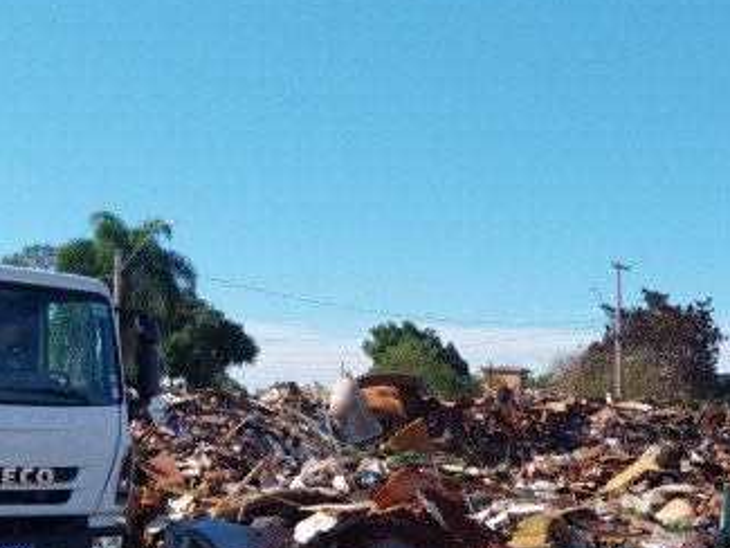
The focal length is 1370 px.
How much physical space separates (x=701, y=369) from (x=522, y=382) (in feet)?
30.1

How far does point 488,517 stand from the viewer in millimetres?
16682

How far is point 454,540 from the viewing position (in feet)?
43.5

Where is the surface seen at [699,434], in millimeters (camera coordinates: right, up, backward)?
(7775, -3742, -31632)

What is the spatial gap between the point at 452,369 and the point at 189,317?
1096 cm

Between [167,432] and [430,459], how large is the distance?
4651mm

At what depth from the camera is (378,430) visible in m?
26.0

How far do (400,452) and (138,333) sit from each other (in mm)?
14391

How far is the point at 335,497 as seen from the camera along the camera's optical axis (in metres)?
14.1

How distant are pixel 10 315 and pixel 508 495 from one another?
10894 mm

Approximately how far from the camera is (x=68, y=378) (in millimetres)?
9272

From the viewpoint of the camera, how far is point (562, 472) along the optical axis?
25.3 m

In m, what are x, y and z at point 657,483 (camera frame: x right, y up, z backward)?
(5.04, -3.63, -23.46)

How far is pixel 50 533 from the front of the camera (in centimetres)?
904

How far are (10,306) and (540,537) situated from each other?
26.2ft

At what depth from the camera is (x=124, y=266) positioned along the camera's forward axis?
1866 inches

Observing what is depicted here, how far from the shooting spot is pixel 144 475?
1559 cm

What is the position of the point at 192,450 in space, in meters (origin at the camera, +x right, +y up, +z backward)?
(-2.52, -2.57, -19.76)
